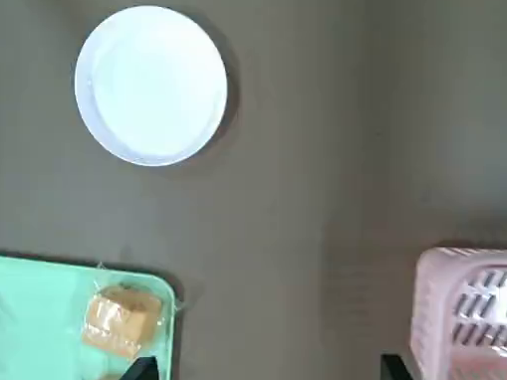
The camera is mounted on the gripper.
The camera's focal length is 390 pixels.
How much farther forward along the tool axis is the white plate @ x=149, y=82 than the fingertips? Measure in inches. It's 13.3 in.
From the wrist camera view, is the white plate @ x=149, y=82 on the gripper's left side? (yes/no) yes
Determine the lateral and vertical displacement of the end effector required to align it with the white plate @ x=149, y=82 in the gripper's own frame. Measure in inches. Shift 6.7 in to the left and 7.5 in up.
